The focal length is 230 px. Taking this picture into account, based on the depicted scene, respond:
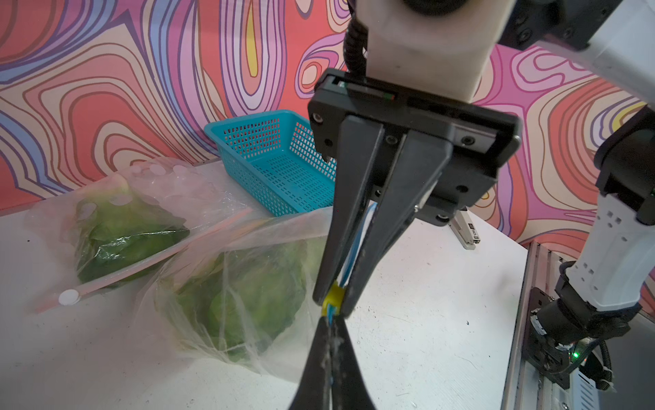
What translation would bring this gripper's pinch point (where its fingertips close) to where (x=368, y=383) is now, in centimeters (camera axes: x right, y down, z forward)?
(5.5, 18.6, 22.1)

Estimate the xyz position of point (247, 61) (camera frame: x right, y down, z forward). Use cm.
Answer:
(-19.5, -31.3, 54.7)

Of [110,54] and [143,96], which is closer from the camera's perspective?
[110,54]

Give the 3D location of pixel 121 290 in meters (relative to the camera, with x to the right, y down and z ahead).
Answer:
(-0.293, 0.118, 0.322)

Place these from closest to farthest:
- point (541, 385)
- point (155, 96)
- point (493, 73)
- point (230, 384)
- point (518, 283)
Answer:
point (230, 384)
point (541, 385)
point (155, 96)
point (518, 283)
point (493, 73)

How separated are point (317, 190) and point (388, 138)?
47.8 centimetres

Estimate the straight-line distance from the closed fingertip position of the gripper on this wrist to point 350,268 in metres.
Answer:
0.026

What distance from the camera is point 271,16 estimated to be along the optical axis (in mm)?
532

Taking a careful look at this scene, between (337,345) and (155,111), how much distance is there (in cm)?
57.1

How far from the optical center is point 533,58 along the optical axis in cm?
55.6

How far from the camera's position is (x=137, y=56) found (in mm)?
404

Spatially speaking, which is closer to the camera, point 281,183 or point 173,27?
point 173,27

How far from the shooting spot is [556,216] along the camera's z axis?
2.065ft

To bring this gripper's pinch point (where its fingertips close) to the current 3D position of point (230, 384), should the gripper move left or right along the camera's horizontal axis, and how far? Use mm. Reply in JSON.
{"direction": "left", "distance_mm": 121}

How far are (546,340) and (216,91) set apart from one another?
82.4cm

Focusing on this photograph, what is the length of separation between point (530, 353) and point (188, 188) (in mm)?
667

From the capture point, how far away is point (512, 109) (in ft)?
2.007

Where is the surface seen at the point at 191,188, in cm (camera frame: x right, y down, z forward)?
(-25.1, -2.2, 41.8)

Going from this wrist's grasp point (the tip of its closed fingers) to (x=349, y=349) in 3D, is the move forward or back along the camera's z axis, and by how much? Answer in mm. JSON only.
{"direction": "back", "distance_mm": 20}

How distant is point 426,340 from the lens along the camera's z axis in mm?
381

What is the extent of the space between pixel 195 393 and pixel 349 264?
0.293 m

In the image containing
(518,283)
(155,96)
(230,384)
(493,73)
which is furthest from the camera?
(493,73)

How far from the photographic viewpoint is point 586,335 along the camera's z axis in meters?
0.388

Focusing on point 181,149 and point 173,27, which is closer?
point 173,27

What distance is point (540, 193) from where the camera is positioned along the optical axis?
63.5cm

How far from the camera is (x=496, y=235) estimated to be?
0.648 meters

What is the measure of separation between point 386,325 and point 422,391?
0.296 feet
